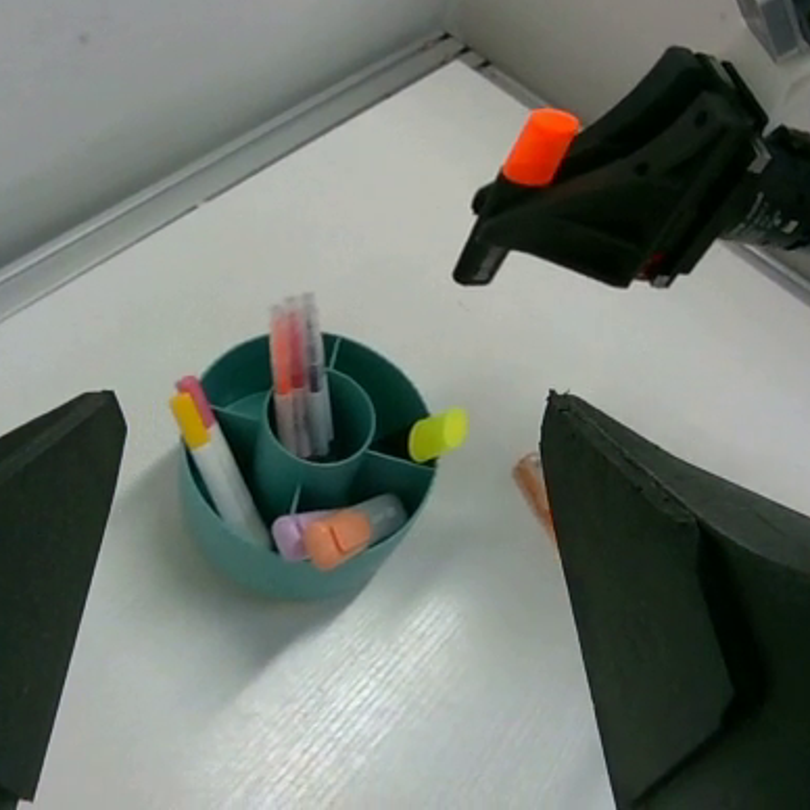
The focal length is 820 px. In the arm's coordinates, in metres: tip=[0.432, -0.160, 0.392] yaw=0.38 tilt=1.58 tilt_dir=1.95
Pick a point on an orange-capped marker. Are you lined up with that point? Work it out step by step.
Orange-capped marker: at (535, 157)
Going straight down, the gripper lands at: (236, 804)
Error right in the image ≈ 0.106 m
Error up in the image ≈ 0.217 m
Image right, in the arm's axes = (cos(yaw), sin(yaw)) = (cos(0.38), sin(0.38)) = (0.929, 0.371)
Image up, in the arm's axes = (-sin(yaw), cos(yaw)) = (-0.371, 0.929)
Move = error right × image right + error up × image up = 0.106 × (0.929, 0.371) + 0.217 × (-0.371, 0.929) = (0.018, 0.241) m
Goal = tip + move = (0.432, -0.160) + (0.018, 0.241) = (0.450, 0.081) m
Length of the move = √(0.018² + 0.241²) = 0.242 m
Lined up (within 0.02 m)? 0.242 ≥ 0.02, so no
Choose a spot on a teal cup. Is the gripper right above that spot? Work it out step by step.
Teal cup: at (364, 414)
Going straight down, the gripper lands at: (236, 804)
Error right in the image ≈ 0.052 m
Error up in the image ≈ 0.175 m
Image right, in the arm's axes = (cos(yaw), sin(yaw)) = (cos(0.38), sin(0.38)) = (0.929, 0.371)
Image up, in the arm's axes = (-sin(yaw), cos(yaw)) = (-0.371, 0.929)
Move = error right × image right + error up × image up = 0.052 × (0.929, 0.371) + 0.175 × (-0.371, 0.929) = (-0.017, 0.182) m
Goal = tip + move = (0.432, -0.160) + (-0.017, 0.182) = (0.415, 0.022) m
Length of the move = √((-0.017)² + 0.182²) = 0.183 m
Lined up (within 0.02 m)? 0.183 ≥ 0.02, so no
